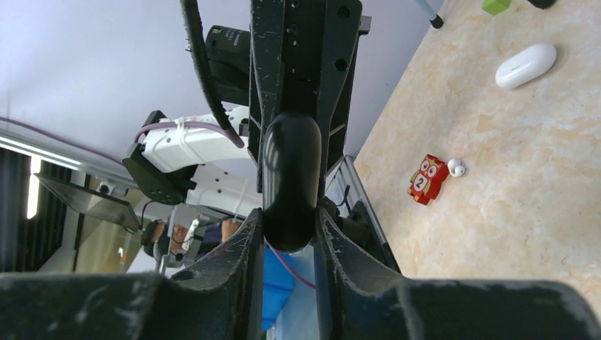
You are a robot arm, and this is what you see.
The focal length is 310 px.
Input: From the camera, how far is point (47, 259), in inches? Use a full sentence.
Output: The z-distance from the camera to point (47, 259) is 150.9 inches.
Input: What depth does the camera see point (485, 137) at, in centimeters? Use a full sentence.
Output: Point (485, 137) has a depth from the camera of 40.4 centimeters.
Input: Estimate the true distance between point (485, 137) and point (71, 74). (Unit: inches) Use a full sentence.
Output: Going straight from point (485, 137) to point (71, 74) covers 34.1 inches.
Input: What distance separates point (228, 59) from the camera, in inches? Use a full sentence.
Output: The depth of point (228, 59) is 10.9 inches.
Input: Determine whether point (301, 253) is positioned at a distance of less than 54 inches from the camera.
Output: Yep.
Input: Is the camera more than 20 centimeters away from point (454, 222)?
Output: Yep.
